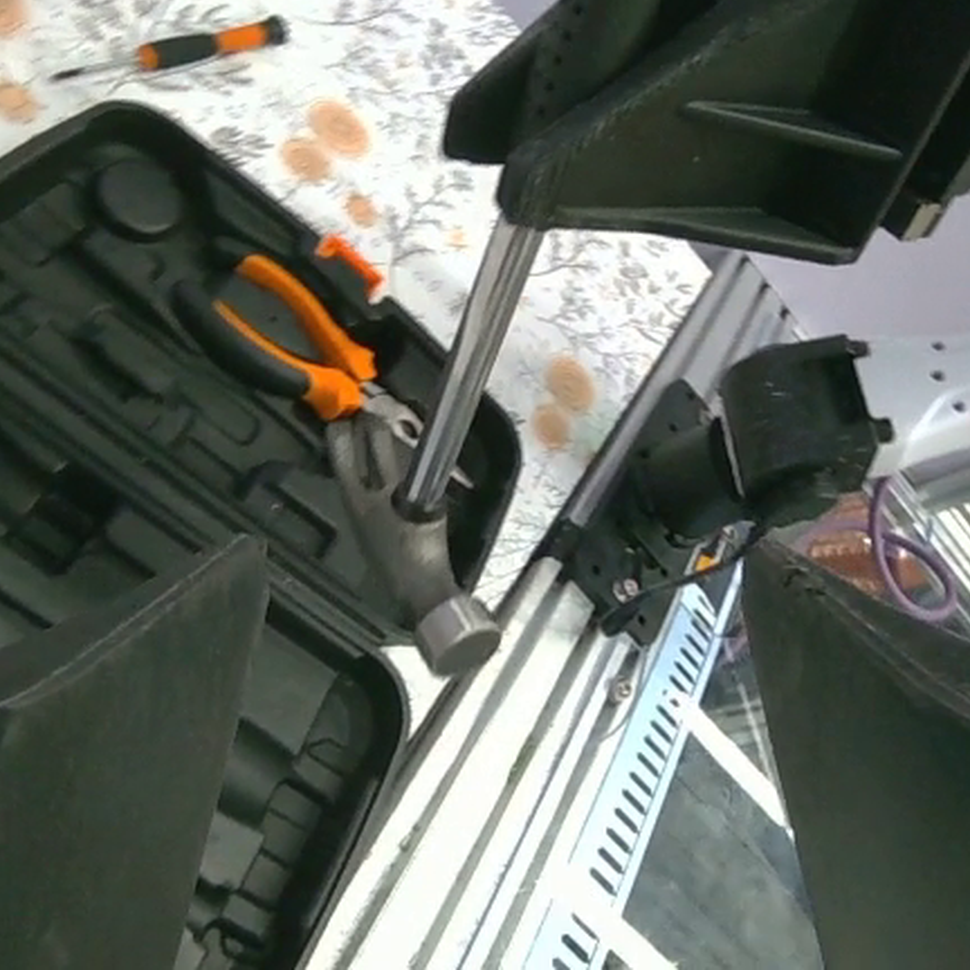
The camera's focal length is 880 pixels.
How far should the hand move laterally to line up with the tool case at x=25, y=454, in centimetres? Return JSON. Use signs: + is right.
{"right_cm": -16.8}

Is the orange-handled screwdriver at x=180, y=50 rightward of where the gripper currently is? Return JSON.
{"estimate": false}

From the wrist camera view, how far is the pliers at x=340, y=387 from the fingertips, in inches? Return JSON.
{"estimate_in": 10.3}

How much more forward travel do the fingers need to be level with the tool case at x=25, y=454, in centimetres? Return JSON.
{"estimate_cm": 10.9}

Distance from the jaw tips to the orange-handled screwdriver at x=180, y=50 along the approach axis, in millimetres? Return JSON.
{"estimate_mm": 350}

